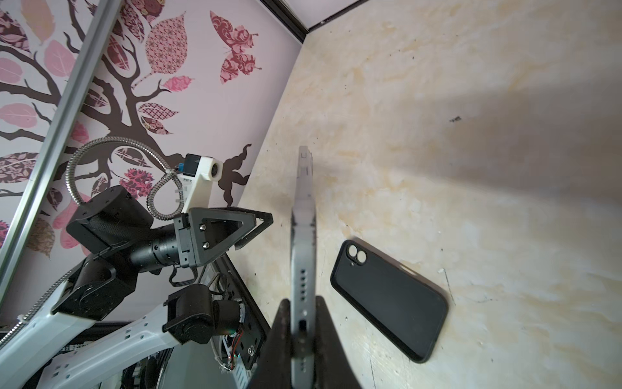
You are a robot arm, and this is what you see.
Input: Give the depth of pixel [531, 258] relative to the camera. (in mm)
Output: Somewhere near 197 millimeters.
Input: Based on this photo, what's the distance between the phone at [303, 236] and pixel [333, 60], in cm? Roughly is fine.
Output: Best guess: 58 centimeters.
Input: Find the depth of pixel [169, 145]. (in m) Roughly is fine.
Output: 0.63 meters, roughly.
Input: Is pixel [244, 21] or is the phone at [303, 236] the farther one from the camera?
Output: Pixel [244, 21].
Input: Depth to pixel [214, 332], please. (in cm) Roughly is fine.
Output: It's 42 centimeters away.
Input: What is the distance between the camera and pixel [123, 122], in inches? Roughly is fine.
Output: Pixel [123, 122] sits about 22 inches away.
